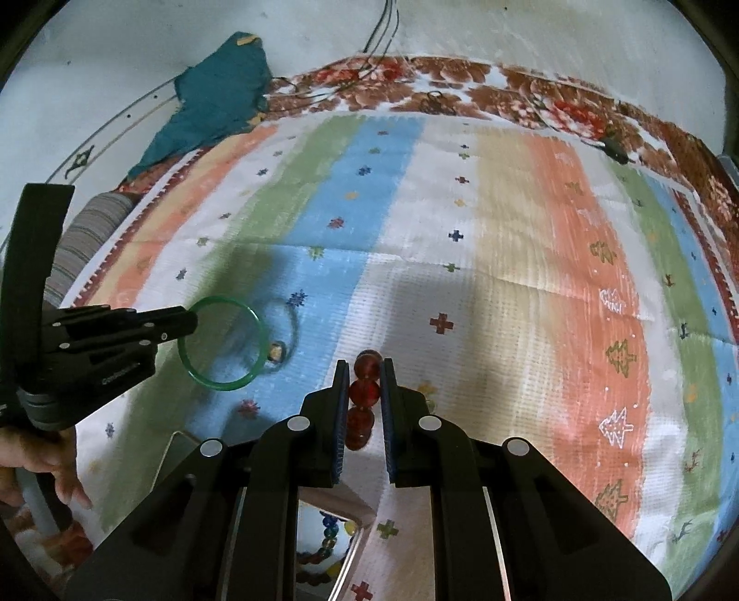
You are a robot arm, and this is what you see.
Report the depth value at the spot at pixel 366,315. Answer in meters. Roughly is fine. Around 0.25 meters.
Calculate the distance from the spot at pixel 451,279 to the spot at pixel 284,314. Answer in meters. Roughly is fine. Around 0.16 meters.
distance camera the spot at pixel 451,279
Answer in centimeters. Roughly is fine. Around 26 centimeters.
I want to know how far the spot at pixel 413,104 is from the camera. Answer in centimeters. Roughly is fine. Around 54 centimeters.
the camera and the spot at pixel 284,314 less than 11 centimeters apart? No.
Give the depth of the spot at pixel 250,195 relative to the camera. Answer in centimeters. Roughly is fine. Around 40 centimeters.
